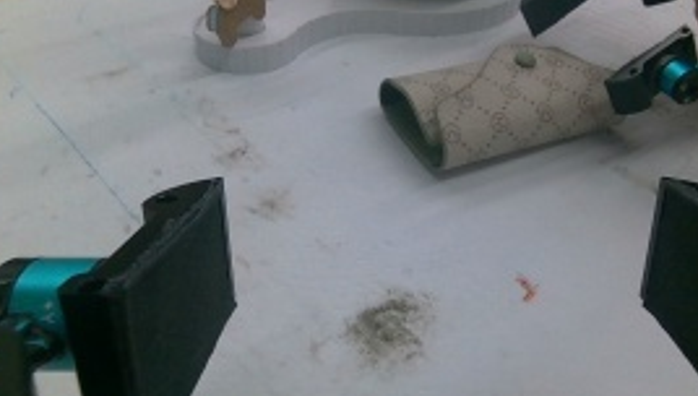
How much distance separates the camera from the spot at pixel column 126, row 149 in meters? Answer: 0.263
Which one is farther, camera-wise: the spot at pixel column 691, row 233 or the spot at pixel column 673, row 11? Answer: spot at pixel column 673, row 11
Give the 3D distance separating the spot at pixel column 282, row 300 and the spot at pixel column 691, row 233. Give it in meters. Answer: 0.142
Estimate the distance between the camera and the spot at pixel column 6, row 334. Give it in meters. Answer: 0.069
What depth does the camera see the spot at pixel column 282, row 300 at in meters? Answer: 0.202
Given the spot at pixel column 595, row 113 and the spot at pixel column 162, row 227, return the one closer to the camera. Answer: spot at pixel column 162, row 227
